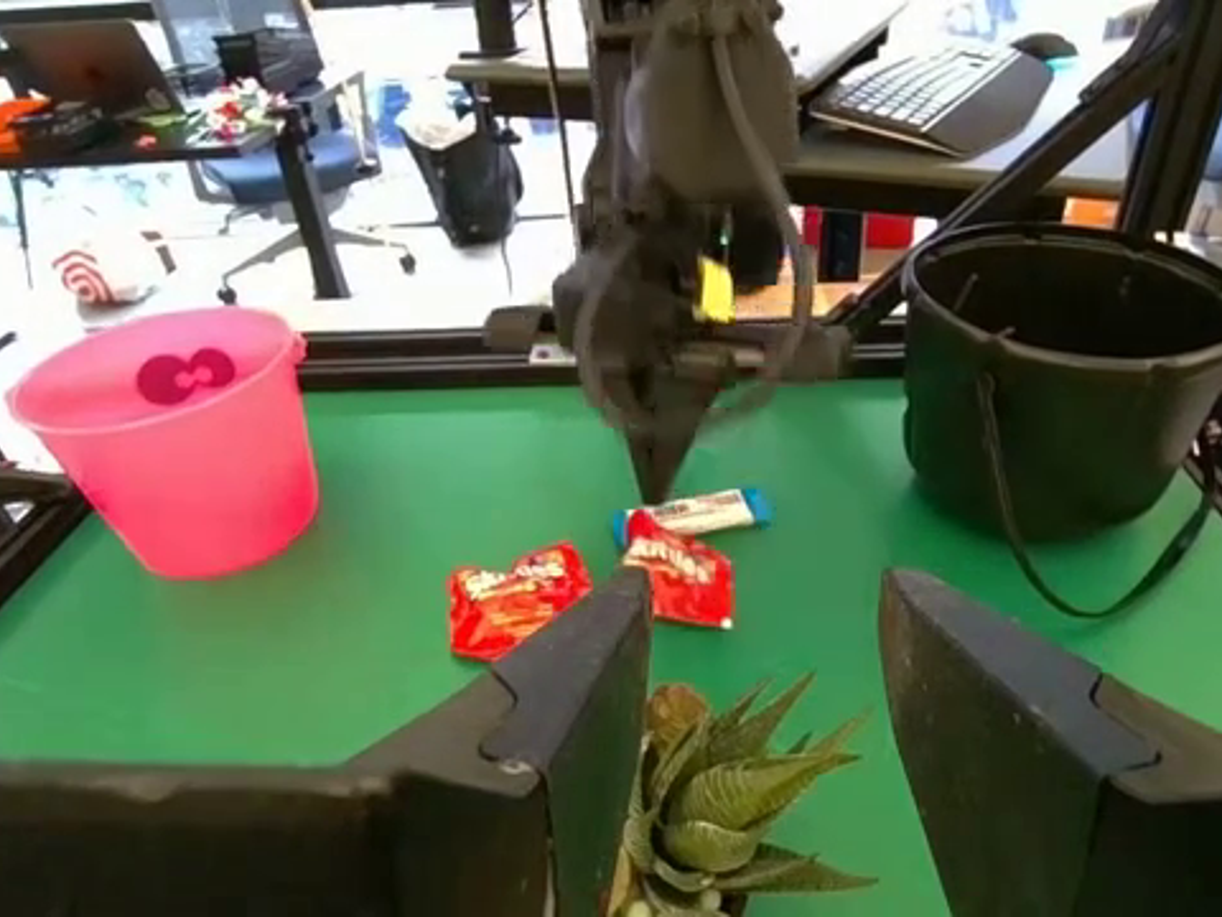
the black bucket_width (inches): 6.6
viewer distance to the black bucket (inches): 20.5
